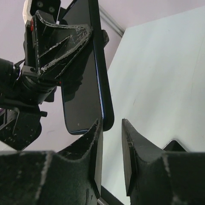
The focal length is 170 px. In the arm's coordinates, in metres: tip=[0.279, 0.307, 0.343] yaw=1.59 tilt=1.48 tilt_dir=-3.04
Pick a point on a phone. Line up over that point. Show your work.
Phone: at (80, 102)
Spot straight below the gripper: (113, 122)
Offset right in the picture ≈ -0.032 m
Offset up in the picture ≈ 0.029 m
Picture right, in the arm's axes = (cos(yaw), sin(yaw)) = (cos(1.59), sin(1.59)) = (-0.019, 1.000)
Picture up, in the arm's axes = (-sin(yaw), cos(yaw)) = (-1.000, -0.019)
Move = offset right · picture right + offset up · picture up = -0.032 · (-0.019, 1.000) + 0.029 · (-1.000, -0.019) = (-0.028, -0.033) m
New position = tip + move = (0.279, 0.307) + (-0.028, -0.033) = (0.251, 0.274) m
Length of the move = √((-0.028)² + (-0.033)²) = 0.043 m
Lined up before the move (within 0.02 m)? 0.043 ≥ 0.02, so no
